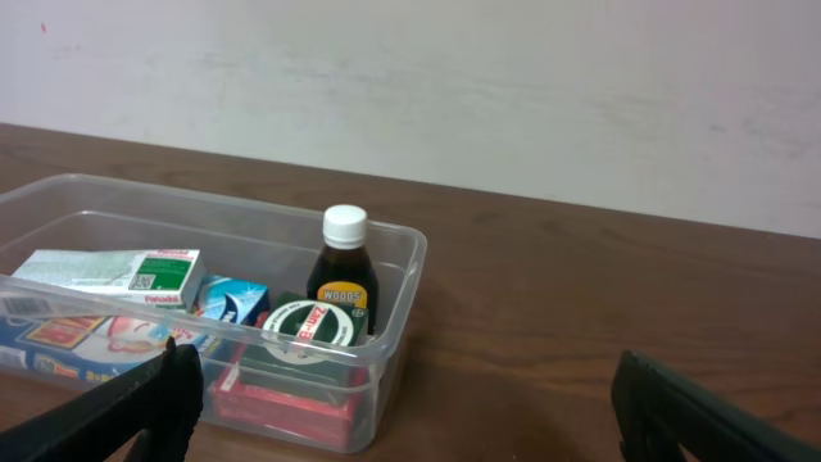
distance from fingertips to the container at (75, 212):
38.1 centimetres.
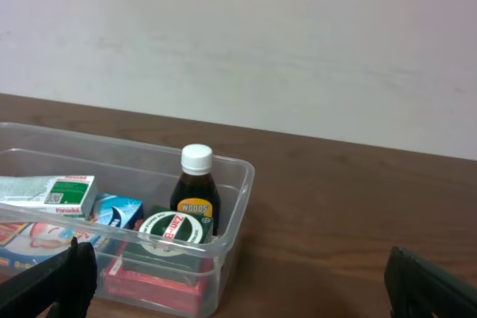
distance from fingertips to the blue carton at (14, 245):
28.4 centimetres.
